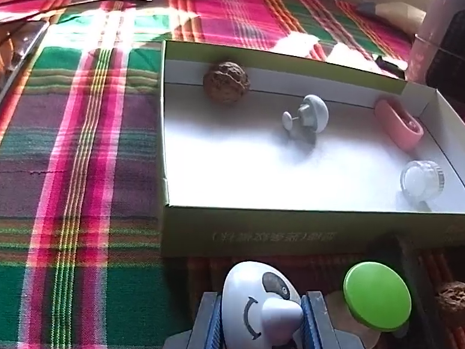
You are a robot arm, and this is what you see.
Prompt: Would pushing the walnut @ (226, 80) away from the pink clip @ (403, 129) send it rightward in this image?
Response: No

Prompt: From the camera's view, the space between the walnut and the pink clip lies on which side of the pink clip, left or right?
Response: Left

